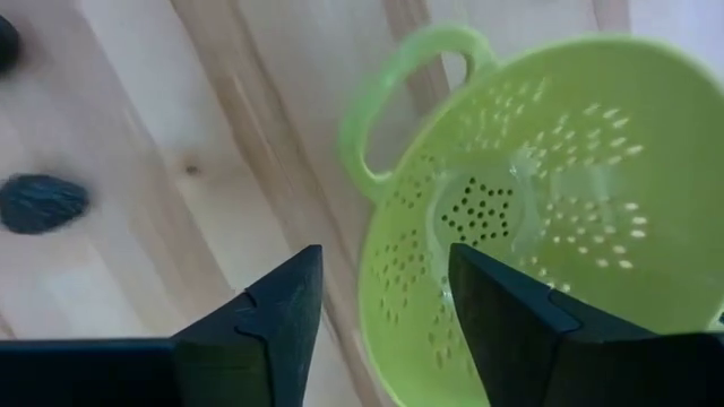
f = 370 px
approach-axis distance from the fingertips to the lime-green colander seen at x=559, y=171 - 76 mm.
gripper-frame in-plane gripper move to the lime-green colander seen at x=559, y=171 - 86 mm to the right and 8 mm up.
